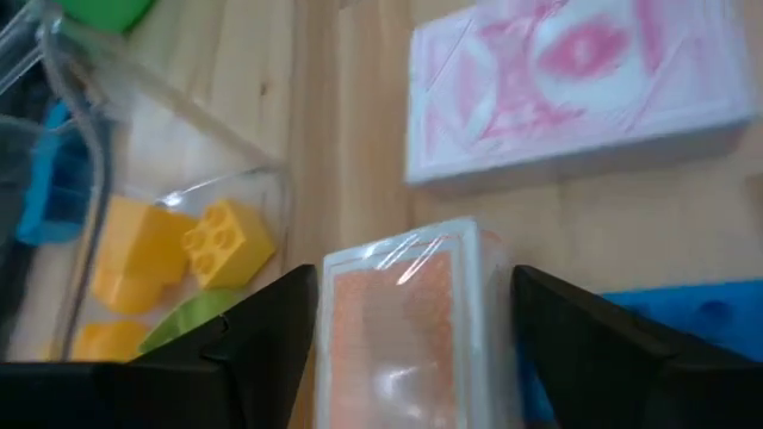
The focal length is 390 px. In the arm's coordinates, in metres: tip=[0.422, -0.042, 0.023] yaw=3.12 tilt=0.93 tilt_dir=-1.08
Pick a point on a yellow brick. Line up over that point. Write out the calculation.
Yellow brick: pixel (229, 246)
Spot straight below the gripper: (419, 285)
Error right in the picture ≈ -0.094 m
Error up in the picture ≈ 0.032 m
Picture right, in the arm's axes = (cos(yaw), sin(yaw)) = (cos(3.12), sin(3.12)) = (-1.000, 0.022)
Picture up, in the arm's axes = (-sin(yaw), cos(yaw)) = (-0.022, -1.000)
Move = error right · picture right + error up · picture up = -0.094 · (-1.000, 0.022) + 0.032 · (-0.022, -1.000) = (0.093, -0.034) m
New position = tip + move = (0.422, -0.042) + (0.093, -0.034) = (0.515, -0.076) m
Distance to move = √(0.093² + (-0.034)²) = 0.099 m
Lined up before moving (within 0.02 m)? 0.099 ≥ 0.02, so no
